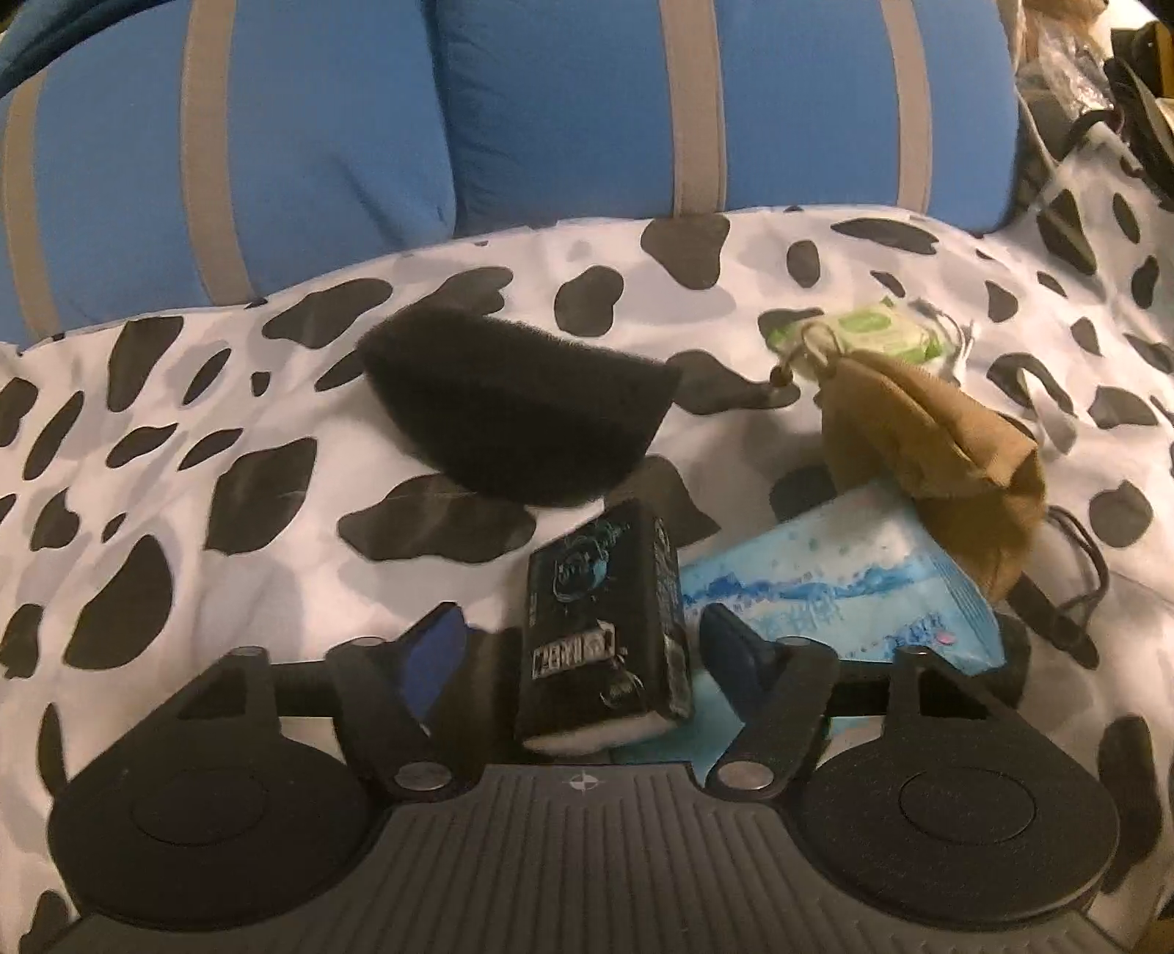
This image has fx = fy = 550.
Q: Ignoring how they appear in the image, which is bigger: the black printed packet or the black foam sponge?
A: black foam sponge
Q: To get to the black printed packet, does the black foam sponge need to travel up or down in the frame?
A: down
